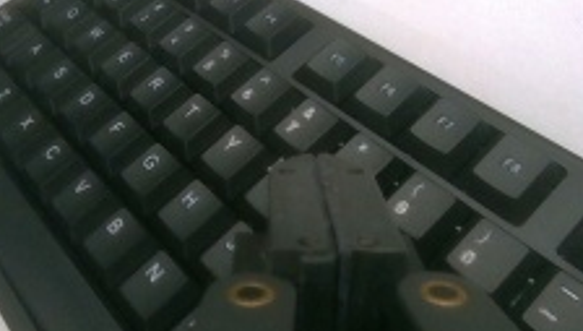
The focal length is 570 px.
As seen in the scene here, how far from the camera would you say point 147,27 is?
18.7cm

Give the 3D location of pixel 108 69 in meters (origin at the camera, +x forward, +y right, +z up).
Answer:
(0.180, -0.059, 0.031)

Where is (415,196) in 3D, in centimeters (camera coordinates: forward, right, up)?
(13.4, 2.9, -0.7)

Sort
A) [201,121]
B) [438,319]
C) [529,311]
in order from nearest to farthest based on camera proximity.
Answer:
[438,319] < [529,311] < [201,121]

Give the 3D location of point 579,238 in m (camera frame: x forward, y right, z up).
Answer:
(0.123, 0.061, -0.016)

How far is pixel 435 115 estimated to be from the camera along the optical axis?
0.476 ft

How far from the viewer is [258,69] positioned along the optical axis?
0.170m

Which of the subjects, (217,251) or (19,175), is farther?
(19,175)

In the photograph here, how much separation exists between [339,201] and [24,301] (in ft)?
0.326

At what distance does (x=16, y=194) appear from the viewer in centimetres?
16.1

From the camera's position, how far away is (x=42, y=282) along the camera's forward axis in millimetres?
143

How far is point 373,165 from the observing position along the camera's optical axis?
141 mm

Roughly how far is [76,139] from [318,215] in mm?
113

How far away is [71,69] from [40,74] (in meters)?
0.014

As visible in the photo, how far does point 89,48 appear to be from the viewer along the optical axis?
0.616 ft

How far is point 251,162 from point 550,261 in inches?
2.90

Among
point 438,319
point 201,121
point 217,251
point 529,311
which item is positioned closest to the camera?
point 438,319

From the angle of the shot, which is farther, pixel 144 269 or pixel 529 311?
pixel 144 269

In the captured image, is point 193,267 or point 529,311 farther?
point 193,267

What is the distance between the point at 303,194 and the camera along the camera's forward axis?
0.089 m

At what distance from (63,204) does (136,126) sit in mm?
30

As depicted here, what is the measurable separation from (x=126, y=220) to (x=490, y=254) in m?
0.089

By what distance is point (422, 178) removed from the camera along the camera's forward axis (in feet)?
0.447
